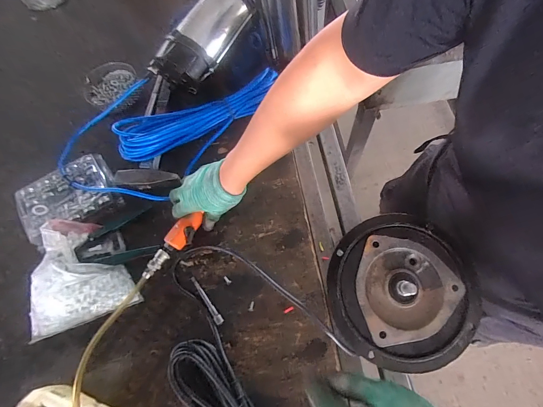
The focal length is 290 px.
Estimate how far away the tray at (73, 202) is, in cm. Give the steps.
Edges: (21, 225), (112, 174)
Physical size ≈ 21.1 cm
Size in pixels = sqrt((112 - 21)^2 + (225 - 174)^2) = 104 px
Depth = focal length * physical size / size in pixels = 290 * 21.1 / 104 = 58.8 cm
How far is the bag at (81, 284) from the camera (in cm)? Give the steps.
Edges: (49, 222), (49, 338)
Physical size ≈ 20.6 cm
Size in pixels = 338 - 222 = 116 px
Depth = focal length * physical size / size in pixels = 290 * 20.6 / 116 = 51.5 cm
